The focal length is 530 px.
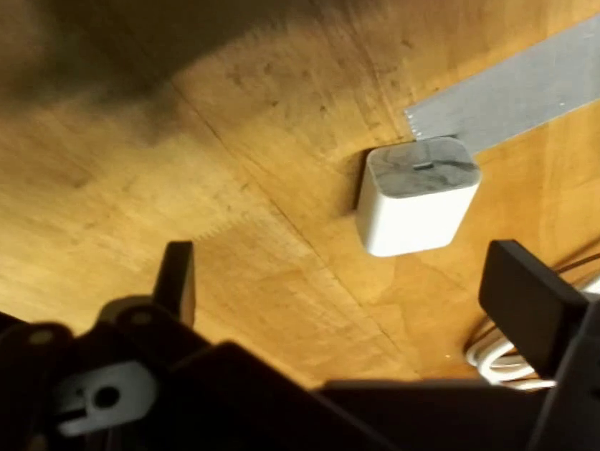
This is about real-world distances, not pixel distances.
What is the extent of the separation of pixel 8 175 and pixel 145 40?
0.242ft

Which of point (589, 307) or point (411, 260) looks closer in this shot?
point (589, 307)

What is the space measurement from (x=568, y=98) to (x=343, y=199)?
9.6cm

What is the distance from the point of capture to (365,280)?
0.999ft

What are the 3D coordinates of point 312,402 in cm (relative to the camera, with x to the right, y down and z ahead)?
(0.2, 2.7, 7.9)

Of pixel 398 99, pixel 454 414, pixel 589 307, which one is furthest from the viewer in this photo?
pixel 398 99

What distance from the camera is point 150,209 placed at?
0.694ft

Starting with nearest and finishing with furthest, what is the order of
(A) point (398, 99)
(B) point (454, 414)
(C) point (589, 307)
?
1. (B) point (454, 414)
2. (C) point (589, 307)
3. (A) point (398, 99)

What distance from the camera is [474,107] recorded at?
209mm

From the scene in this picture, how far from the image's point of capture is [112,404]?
97mm

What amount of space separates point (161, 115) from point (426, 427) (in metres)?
0.13

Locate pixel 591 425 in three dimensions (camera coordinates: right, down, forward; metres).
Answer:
(0.040, 0.028, 0.077)

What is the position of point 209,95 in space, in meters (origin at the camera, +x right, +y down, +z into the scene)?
(-0.030, -0.043, 0.173)

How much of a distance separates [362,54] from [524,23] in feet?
0.18

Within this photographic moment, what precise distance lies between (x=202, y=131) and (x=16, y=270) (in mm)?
112

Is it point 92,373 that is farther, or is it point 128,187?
point 128,187

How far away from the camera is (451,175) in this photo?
0.21 m

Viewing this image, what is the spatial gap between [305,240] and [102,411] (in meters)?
0.17

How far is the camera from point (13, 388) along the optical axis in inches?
3.24

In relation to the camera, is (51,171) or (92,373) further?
(51,171)

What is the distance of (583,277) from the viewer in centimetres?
35.5

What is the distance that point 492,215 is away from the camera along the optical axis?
0.28m

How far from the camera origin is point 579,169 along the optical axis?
0.858 ft
